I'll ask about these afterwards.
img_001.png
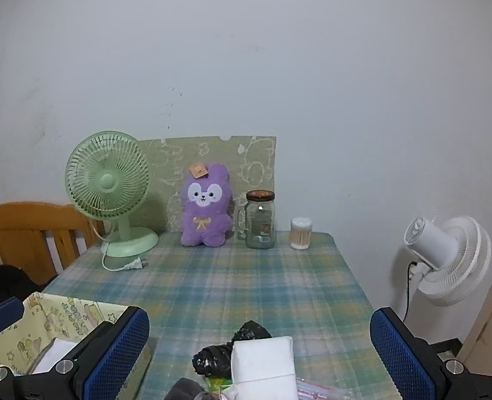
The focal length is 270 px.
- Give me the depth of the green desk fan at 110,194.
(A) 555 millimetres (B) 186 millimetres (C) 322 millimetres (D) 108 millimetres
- A
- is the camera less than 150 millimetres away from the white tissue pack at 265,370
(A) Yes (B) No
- B
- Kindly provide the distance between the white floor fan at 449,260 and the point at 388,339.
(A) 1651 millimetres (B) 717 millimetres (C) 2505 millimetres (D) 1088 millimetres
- B
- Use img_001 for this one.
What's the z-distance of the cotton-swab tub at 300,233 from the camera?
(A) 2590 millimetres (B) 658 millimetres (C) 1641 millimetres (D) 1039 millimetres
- B
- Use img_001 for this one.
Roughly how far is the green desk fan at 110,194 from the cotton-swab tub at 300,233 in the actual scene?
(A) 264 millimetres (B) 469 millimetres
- B
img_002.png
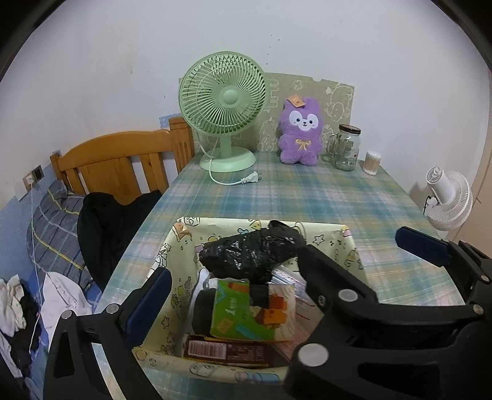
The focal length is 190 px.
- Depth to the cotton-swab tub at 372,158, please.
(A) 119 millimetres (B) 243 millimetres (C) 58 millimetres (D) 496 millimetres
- D
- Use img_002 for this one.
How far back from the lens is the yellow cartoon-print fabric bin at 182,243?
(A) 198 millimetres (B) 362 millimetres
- A
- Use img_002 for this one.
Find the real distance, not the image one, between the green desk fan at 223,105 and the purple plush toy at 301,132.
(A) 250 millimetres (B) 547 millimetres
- A
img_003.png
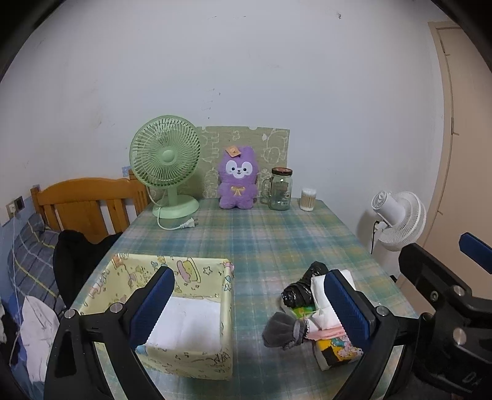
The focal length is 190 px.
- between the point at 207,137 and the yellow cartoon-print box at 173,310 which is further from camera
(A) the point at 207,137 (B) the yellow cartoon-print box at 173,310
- A
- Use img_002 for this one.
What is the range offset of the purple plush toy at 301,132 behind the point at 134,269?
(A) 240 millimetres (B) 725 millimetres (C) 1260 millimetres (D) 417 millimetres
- A
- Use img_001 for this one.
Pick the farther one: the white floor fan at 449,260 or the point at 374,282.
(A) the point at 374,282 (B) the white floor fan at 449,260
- A
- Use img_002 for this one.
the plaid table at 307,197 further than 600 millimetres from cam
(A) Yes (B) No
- B
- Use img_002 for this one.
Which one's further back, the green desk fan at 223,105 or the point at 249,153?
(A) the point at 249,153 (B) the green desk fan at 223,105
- A
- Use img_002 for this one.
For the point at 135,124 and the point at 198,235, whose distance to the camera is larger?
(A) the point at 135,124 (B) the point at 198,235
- A
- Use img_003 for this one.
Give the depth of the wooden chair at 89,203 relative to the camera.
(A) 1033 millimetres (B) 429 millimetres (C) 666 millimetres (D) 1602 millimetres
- C
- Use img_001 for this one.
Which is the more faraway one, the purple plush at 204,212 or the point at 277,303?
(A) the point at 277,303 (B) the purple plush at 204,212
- B
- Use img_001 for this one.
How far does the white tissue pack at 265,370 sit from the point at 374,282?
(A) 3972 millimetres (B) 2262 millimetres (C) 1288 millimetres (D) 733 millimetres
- D
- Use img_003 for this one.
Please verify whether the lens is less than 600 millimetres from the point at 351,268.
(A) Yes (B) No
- A
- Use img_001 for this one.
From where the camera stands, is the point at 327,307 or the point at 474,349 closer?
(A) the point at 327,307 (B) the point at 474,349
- A
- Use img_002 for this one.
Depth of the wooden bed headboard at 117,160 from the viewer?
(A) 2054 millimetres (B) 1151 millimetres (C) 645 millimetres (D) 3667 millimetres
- C
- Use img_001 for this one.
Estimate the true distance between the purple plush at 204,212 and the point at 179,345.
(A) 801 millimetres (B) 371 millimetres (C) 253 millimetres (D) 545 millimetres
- B
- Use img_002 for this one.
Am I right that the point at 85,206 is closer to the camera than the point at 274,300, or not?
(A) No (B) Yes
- A
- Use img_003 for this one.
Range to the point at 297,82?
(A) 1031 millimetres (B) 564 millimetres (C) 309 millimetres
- B
